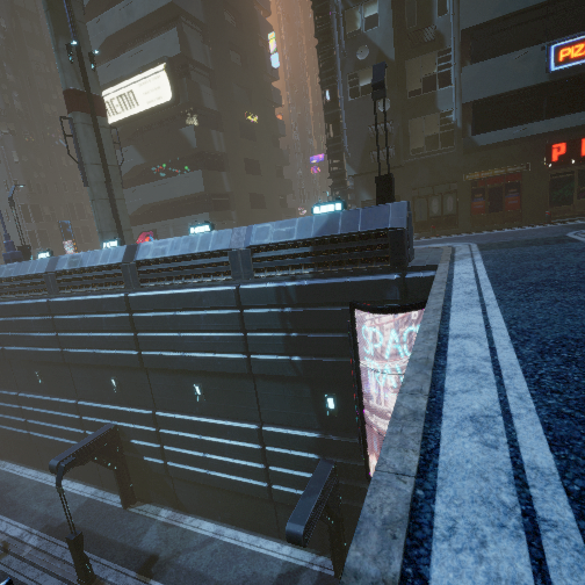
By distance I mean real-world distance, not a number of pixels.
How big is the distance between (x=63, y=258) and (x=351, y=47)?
19.2 meters

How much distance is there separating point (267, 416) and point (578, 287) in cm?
1140

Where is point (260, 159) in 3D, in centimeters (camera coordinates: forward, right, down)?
(3588, -320, -1249)

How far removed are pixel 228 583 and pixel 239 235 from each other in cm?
1429

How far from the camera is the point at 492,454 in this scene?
276 cm

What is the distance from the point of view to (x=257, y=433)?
15.3 meters

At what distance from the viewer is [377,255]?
40.5 feet

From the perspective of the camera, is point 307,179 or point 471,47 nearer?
point 471,47

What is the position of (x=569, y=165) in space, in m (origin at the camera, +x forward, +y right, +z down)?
(20.20, 13.64, -6.24)

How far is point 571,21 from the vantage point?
16998 mm

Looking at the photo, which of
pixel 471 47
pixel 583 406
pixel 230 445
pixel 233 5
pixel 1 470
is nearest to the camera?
pixel 583 406

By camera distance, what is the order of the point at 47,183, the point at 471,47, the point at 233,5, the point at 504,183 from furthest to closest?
the point at 47,183, the point at 233,5, the point at 504,183, the point at 471,47

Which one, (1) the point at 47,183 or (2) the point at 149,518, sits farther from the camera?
(1) the point at 47,183

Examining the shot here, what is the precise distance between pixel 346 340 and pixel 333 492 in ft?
19.3

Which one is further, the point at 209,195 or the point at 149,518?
the point at 209,195

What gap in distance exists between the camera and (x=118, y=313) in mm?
17035

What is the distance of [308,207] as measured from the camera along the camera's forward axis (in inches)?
2392

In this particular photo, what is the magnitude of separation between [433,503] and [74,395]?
22.7 m

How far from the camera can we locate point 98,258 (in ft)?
58.1

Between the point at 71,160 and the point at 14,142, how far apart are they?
686 centimetres

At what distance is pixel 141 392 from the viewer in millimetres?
17864

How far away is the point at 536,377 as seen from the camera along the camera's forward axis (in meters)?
3.86

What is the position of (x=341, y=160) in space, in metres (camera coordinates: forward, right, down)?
(24.51, 3.00, -8.29)
